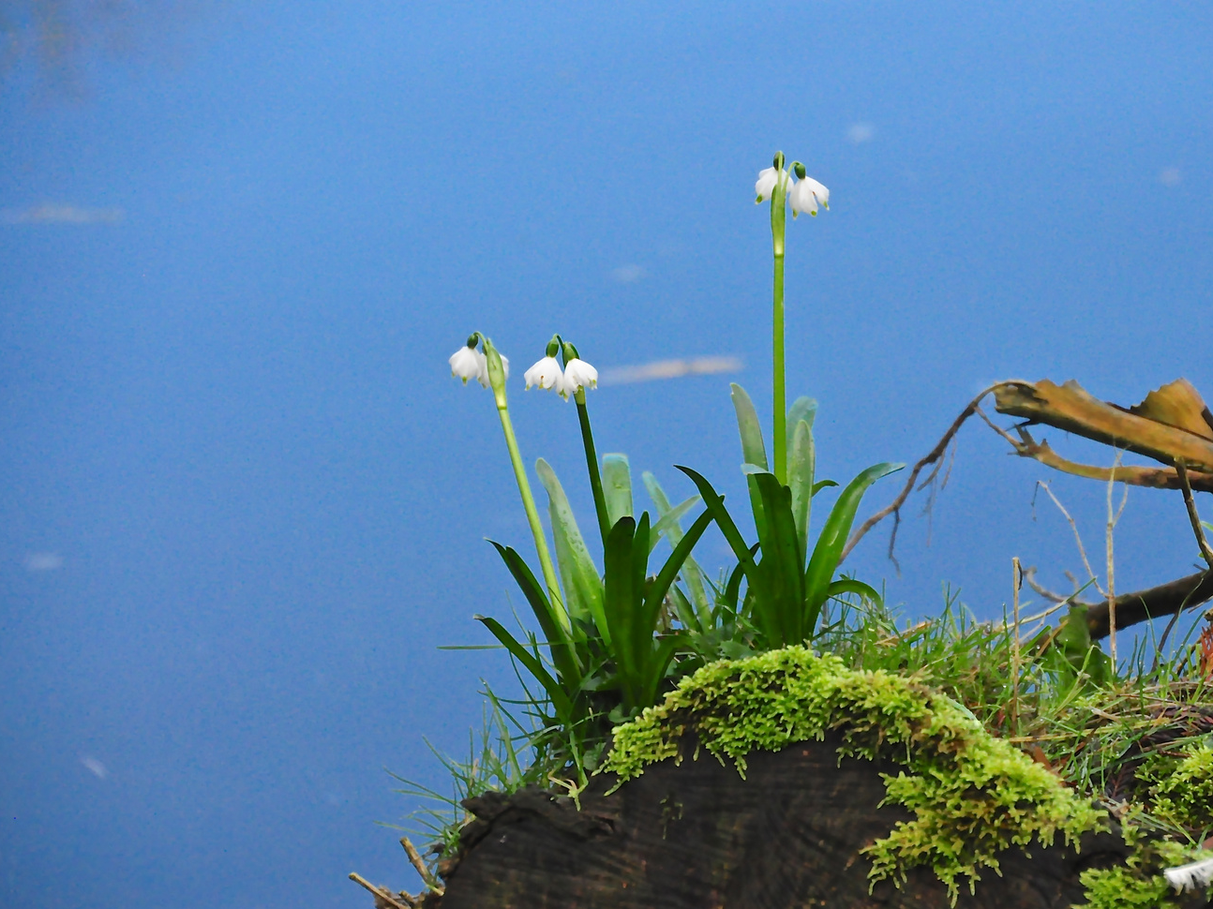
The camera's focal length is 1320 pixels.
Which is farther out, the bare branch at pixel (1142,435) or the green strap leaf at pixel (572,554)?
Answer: bare branch
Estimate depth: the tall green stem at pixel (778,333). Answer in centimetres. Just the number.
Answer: 69
